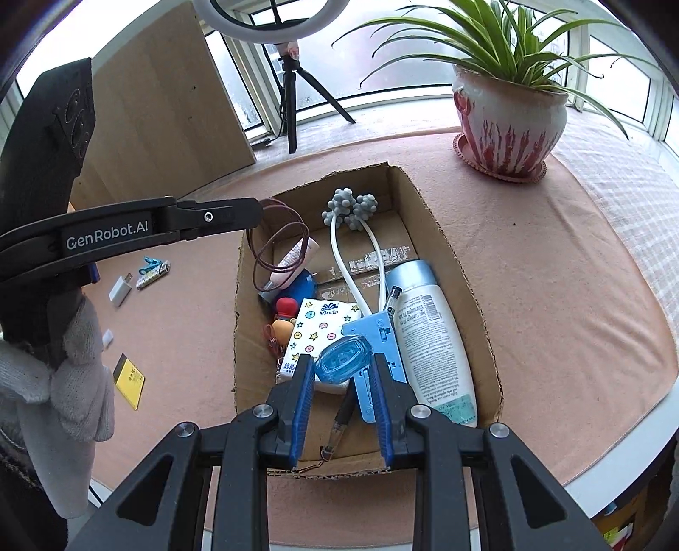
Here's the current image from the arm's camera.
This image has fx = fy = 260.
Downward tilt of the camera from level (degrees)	54
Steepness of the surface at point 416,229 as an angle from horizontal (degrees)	80
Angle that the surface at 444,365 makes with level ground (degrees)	6
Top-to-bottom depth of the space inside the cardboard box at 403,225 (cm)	5.8
